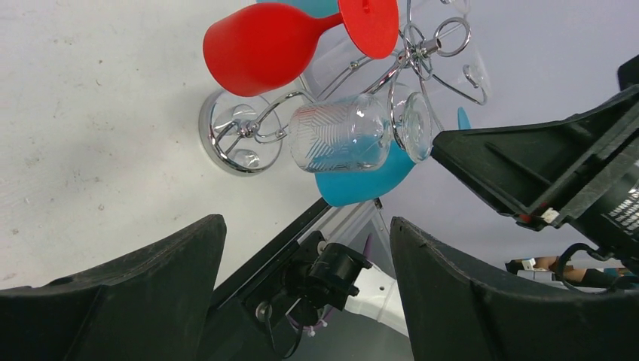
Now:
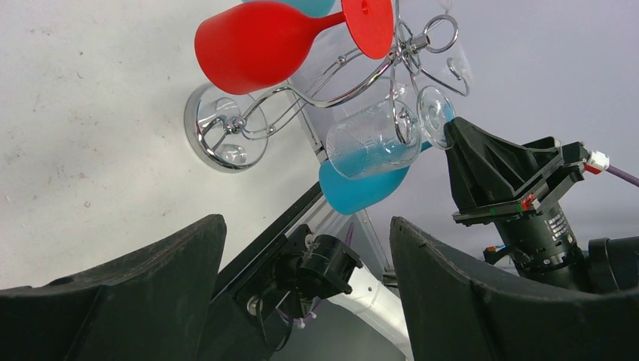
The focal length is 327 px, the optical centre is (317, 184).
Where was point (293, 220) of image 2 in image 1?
[306, 226]
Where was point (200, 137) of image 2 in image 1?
[214, 141]
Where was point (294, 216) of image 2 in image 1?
[307, 222]
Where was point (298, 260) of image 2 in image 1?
[308, 268]
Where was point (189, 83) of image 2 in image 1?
[204, 88]
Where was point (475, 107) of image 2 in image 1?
[497, 112]
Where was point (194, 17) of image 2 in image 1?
[210, 25]
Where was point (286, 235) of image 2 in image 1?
[298, 242]
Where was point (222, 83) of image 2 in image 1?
[229, 84]
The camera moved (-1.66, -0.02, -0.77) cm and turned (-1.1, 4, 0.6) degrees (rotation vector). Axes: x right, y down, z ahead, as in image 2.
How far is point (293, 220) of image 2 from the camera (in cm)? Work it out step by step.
Match in image 1: (306, 226)
Lens distortion: small
With the camera's turn undone = (306, 226) rotated by (1.1, -4, -0.6) degrees = (284, 220)
Disparity in x = 284 - 293 = -9 px, too small to triangulate
Estimated depth ~ 61.9 cm
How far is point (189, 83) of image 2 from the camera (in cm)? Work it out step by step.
Match in image 1: (204, 88)
Lens distortion: small
With the camera's turn undone = (204, 88) rotated by (1.1, -4, -0.6) degrees = (176, 80)
Disparity in x = 176 - 189 = -13 px
Pixels from centre = 176 - 317 = -141 px
Depth = (focal length * move right - pixels from centre * move ahead) / disparity = (327 * (-1.66) - (-141) * (-0.77)) / (-13) = (-542.82 - 108.57) / (-13) = -651.39 / (-13) = 50.1 cm
